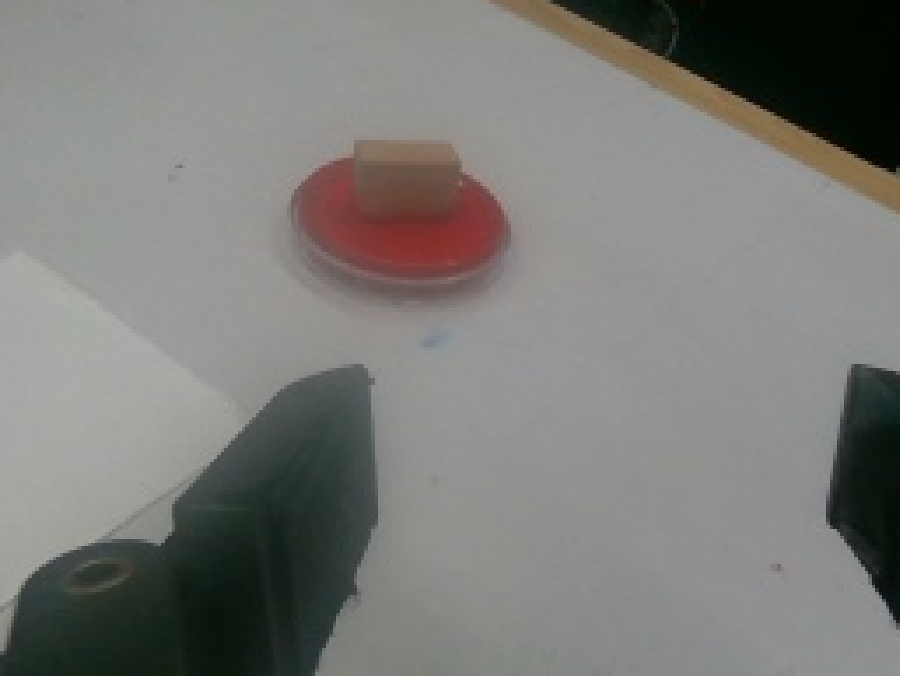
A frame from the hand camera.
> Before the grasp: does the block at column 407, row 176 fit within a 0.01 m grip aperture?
no
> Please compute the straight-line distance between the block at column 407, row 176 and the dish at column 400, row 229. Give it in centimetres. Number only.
1.9
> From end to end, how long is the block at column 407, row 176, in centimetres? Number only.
3.6
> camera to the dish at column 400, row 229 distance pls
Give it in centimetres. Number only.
27.0
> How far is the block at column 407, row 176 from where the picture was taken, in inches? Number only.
10.3
